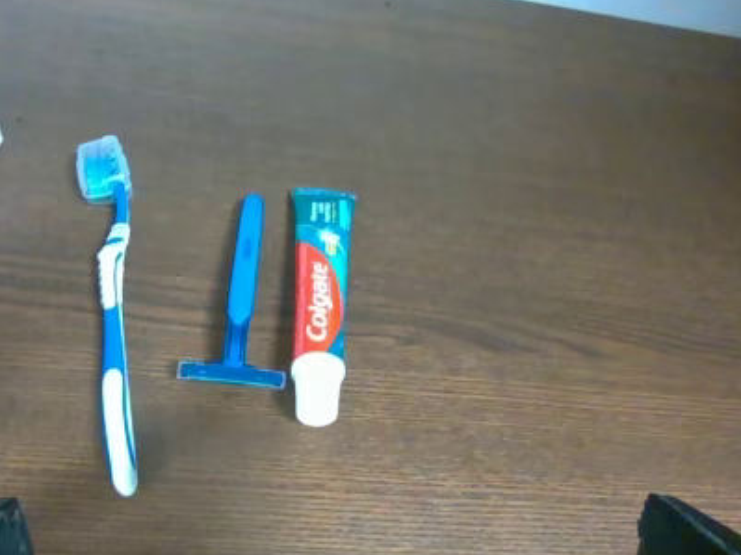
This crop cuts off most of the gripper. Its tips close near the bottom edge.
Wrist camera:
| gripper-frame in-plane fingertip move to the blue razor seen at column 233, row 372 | 3.7 cm left, 5.6 cm down |
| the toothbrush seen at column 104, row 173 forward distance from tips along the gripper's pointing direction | 23.3 cm |
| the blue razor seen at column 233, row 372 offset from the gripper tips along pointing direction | 14.6 cm |
